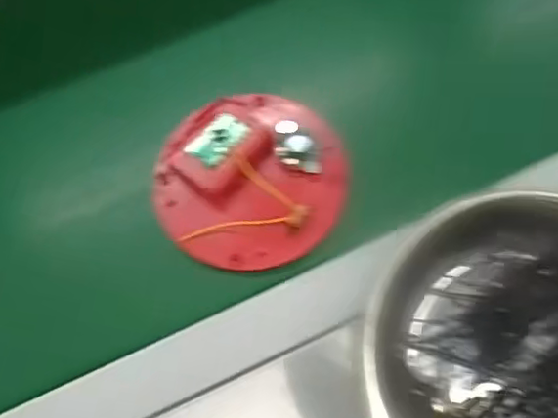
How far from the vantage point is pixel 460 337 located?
37.0cm

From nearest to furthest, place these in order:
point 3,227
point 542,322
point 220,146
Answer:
1. point 542,322
2. point 220,146
3. point 3,227

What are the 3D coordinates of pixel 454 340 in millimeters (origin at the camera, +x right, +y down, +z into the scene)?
(105, 78, 370)

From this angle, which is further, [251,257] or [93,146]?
[93,146]

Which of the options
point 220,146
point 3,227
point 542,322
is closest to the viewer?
point 542,322

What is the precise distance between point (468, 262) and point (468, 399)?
0.08m

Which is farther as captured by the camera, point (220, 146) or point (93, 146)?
point (93, 146)

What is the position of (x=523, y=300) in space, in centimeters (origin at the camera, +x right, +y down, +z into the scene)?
(14.7, 5.5, 37.1)

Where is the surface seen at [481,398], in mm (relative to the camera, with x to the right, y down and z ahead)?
(117, 110, 360)

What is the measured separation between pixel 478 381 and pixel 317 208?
0.480ft

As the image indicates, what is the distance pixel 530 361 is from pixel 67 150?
0.74m

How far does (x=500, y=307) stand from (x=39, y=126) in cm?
71.7

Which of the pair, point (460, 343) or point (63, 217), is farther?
point (63, 217)

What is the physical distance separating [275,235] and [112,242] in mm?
602

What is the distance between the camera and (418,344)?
0.37 m

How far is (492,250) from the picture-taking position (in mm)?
387

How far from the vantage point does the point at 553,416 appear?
0.35 m

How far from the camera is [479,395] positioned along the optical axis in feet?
1.18

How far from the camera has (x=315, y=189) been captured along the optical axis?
16.50 inches

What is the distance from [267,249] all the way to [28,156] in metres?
0.60

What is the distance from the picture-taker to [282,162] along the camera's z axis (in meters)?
0.42

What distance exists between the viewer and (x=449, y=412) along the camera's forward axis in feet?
1.17

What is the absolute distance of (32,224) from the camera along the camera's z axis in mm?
884
